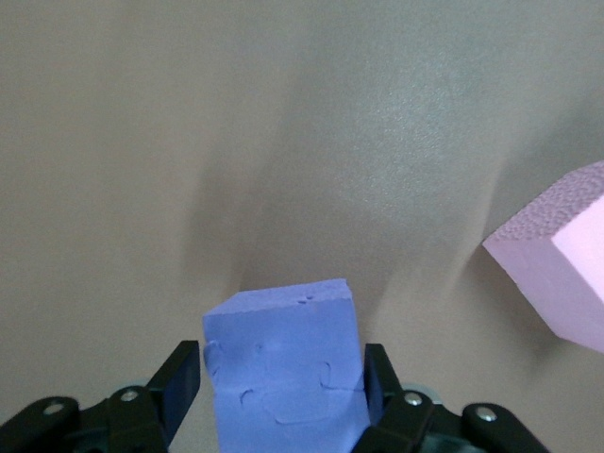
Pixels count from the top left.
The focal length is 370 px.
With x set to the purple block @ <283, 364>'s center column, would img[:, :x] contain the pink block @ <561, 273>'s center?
no
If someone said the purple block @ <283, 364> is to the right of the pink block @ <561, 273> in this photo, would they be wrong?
yes
